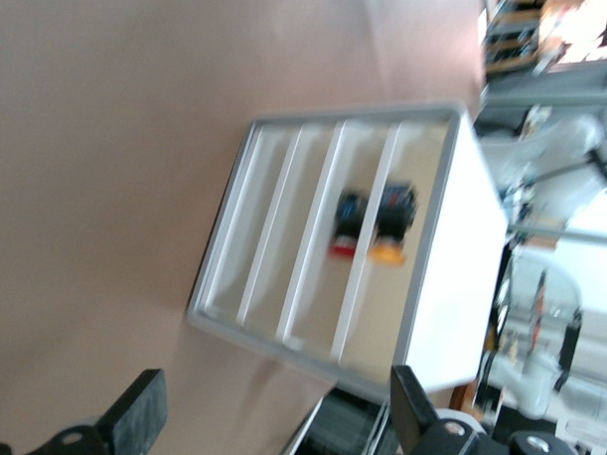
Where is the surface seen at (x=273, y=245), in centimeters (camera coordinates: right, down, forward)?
(-3.6, 2.2, 46.9)

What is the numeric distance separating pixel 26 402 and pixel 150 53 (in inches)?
14.53

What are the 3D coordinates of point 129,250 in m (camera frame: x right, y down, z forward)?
(-0.192, 0.026, 0.424)

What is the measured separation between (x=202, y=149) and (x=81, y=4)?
0.605ft

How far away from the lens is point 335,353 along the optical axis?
37.8 cm

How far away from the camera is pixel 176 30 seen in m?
0.428

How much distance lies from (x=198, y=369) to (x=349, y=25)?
2.063 ft

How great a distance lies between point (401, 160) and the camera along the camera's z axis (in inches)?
16.42

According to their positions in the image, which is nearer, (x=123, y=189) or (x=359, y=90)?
(x=123, y=189)

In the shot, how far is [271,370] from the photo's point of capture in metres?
0.665

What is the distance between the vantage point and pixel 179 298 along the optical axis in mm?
487

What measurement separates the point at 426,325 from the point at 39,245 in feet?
1.213

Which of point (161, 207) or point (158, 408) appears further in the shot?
point (161, 207)

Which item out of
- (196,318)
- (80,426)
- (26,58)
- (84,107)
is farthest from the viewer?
(196,318)

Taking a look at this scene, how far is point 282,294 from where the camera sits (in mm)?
439

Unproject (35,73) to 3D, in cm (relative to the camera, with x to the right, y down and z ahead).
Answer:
(-23.1, -13.3, 33.0)

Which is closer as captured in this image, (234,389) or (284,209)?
(284,209)

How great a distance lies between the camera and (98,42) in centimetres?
36.7

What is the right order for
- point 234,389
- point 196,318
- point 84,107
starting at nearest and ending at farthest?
point 84,107
point 196,318
point 234,389

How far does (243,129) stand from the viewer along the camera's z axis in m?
0.531

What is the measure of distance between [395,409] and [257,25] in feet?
1.708

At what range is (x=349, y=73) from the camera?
720 mm

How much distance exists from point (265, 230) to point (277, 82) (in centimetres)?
24.1
